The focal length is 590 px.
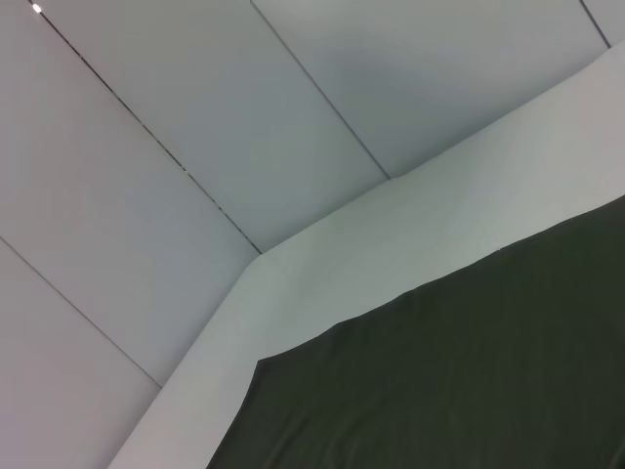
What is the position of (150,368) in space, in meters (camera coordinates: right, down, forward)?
(-0.290, 0.229, 1.034)

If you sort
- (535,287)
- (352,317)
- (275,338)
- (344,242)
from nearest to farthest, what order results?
(535,287) → (352,317) → (275,338) → (344,242)

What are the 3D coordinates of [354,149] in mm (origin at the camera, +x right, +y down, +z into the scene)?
(65, -154, 1034)

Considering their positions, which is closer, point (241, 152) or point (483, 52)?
point (483, 52)

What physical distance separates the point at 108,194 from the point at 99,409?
1.239 feet

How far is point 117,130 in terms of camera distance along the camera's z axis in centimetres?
113.5

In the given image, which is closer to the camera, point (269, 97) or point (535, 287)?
point (535, 287)

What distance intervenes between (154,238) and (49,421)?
1.214 feet

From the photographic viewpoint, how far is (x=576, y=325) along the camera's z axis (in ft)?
1.424

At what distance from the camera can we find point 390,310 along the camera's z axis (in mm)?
653

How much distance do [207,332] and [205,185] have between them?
309 mm

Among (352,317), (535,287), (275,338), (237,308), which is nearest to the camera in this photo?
(535,287)

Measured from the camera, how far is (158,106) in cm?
113.4

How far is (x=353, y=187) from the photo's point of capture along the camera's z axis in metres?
1.085

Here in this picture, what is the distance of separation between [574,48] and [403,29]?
238 millimetres

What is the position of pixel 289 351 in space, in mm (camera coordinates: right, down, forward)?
(-36, 147, 759)

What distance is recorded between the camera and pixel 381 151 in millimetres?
1017

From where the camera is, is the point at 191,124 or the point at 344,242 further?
the point at 191,124

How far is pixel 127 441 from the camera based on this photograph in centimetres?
93.4

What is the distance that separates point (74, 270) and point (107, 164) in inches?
8.54

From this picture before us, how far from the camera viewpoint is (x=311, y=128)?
1043 millimetres

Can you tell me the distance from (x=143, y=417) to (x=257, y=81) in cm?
59.2

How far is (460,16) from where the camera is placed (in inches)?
33.10
